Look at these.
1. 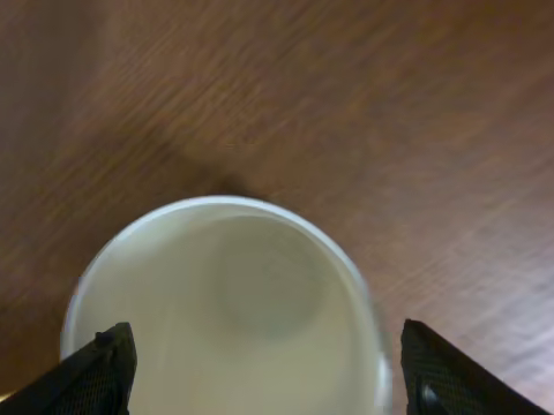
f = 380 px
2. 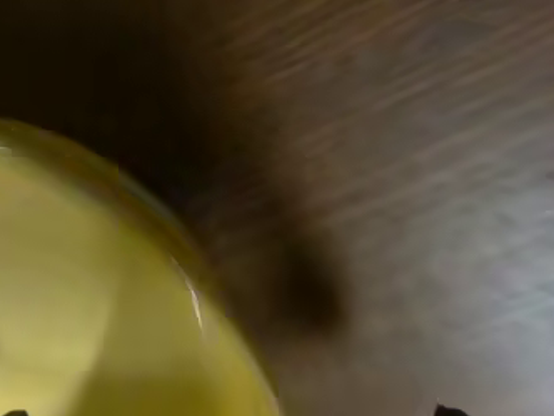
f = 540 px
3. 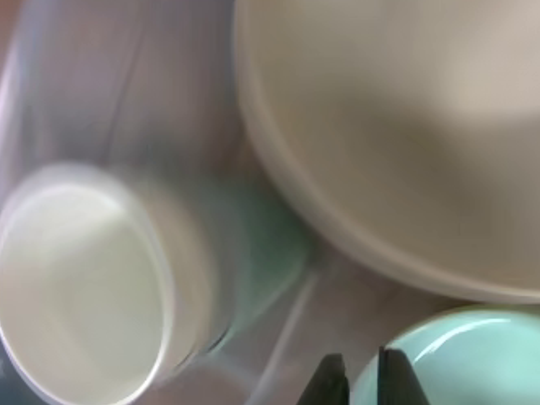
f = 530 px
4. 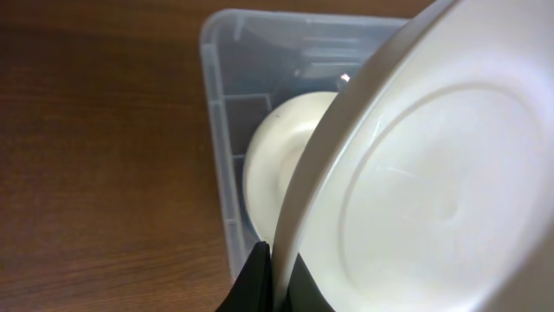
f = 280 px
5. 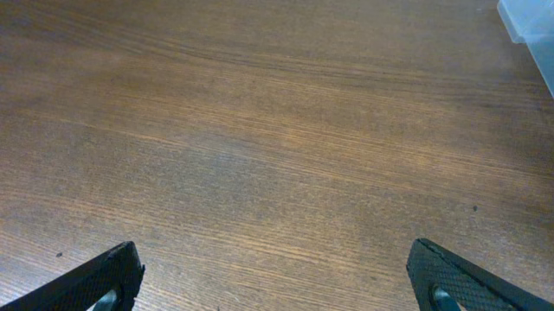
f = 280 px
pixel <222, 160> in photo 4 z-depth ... 196 mm.
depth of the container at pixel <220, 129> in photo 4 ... 196 mm.
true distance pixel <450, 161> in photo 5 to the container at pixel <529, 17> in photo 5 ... 188 mm.
